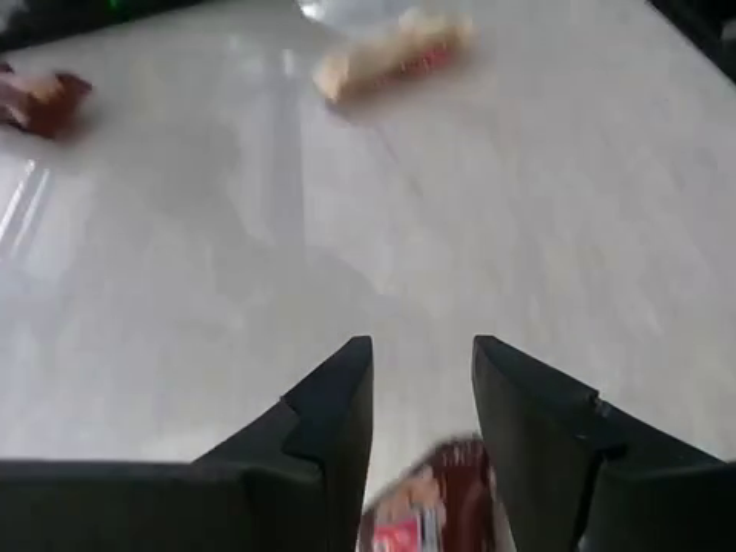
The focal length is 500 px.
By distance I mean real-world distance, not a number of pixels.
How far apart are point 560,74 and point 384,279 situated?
0.16m

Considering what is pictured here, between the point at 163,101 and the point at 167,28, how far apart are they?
0.311 ft

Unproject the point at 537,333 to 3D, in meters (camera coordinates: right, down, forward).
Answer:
(0.063, 0.021, 0.183)

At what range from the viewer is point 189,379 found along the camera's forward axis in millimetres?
198

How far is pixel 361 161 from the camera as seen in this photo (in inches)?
9.94

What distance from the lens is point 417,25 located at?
0.27 metres

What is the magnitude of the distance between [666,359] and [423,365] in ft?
0.28

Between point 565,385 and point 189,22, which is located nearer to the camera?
point 565,385

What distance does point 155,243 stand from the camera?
0.806ft

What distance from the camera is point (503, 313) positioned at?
7.48 inches

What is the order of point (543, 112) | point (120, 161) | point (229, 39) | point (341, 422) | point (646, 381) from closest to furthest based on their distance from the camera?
1. point (341, 422)
2. point (646, 381)
3. point (543, 112)
4. point (120, 161)
5. point (229, 39)

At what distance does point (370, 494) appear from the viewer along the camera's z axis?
161 millimetres

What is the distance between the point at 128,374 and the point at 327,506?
0.569 feet

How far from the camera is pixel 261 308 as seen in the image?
21.2 centimetres

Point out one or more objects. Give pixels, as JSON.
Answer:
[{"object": "wrapper", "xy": [430, 499]}]

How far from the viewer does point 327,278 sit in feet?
0.70

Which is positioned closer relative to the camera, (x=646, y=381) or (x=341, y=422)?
(x=341, y=422)

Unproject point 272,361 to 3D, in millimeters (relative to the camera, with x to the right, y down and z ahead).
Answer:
(-38, 34, 197)
